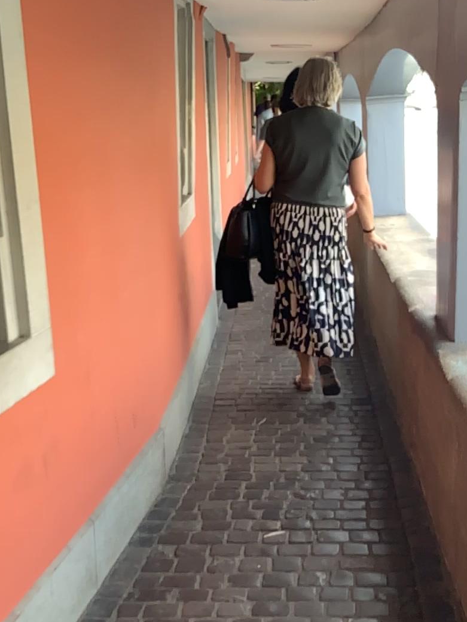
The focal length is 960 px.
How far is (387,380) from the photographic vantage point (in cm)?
457

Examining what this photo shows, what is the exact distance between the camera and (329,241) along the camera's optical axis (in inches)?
181

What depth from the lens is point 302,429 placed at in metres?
4.23

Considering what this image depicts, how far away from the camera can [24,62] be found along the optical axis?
237 centimetres

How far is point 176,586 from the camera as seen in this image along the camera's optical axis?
2.90m

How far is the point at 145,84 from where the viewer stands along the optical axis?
3450 millimetres

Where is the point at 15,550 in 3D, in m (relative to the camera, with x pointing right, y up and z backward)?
(-0.53, -0.59, -2.37)

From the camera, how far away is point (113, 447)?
3.17 meters

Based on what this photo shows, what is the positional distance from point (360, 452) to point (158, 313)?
1012 mm

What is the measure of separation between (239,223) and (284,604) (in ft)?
8.04

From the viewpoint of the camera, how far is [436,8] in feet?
10.7

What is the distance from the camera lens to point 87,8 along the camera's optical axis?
2827 mm

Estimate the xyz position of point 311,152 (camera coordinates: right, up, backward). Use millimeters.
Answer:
(367, 746, -4541)

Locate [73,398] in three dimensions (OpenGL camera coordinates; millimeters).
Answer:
(-455, -252, -2777)
